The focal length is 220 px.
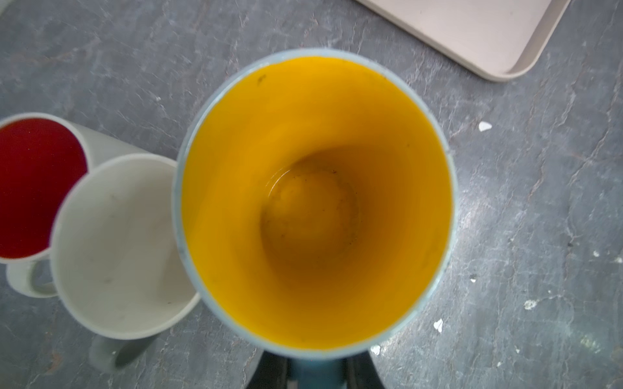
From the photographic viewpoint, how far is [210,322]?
199 millimetres

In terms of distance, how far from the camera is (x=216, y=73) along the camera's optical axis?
0.221m

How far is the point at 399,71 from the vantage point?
0.218 meters

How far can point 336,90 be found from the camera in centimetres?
8.1

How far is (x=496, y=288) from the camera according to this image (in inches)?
7.79

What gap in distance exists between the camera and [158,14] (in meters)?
0.228

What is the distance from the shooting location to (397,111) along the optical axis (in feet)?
0.250

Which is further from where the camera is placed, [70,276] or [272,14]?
[272,14]

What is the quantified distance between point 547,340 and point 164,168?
323mm

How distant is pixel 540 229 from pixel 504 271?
0.051 meters

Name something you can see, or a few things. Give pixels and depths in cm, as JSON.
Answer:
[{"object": "mug", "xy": [312, 202], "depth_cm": 15.7}]

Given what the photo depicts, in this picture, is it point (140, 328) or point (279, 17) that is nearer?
point (140, 328)

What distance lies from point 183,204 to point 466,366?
0.256 metres

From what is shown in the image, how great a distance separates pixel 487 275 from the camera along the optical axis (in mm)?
199

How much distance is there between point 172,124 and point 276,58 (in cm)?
20.1

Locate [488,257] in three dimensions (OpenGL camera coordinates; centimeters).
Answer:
(15.6, -5.6, -20.1)

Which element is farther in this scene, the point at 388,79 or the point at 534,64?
the point at 534,64

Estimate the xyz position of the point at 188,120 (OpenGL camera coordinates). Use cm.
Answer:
(-13.0, 6.7, -21.7)
